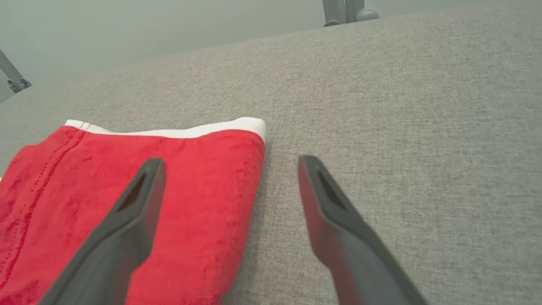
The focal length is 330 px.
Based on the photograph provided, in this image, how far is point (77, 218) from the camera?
0.171 metres

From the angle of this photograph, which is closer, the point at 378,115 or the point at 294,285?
the point at 294,285

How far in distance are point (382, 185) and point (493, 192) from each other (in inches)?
1.88

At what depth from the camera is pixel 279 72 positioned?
29.7 centimetres

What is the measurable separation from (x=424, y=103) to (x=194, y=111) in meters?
0.172

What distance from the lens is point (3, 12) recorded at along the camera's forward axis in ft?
2.640

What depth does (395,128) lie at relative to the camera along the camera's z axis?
212 millimetres

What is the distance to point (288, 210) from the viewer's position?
189mm

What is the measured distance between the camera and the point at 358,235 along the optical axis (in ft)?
0.265

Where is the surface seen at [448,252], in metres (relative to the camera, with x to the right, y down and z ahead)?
(0.076, 0.043, 0.156)

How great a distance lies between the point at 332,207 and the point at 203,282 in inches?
3.01

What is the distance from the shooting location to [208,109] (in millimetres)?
280

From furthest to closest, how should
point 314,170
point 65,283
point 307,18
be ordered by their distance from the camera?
point 307,18
point 314,170
point 65,283

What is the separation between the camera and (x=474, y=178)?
178 millimetres

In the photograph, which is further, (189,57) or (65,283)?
(189,57)

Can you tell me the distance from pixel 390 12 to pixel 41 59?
0.947 meters

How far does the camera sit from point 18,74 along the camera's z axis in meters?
0.976

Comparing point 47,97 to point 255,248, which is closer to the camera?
point 255,248

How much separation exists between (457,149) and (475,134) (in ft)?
0.046

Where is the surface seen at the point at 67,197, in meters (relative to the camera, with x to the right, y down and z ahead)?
(-0.116, 0.026, 0.176)

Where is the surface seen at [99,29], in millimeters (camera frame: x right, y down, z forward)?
(-432, -313, 777)

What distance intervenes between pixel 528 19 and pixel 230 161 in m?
0.260

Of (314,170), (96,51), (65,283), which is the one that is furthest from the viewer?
(96,51)
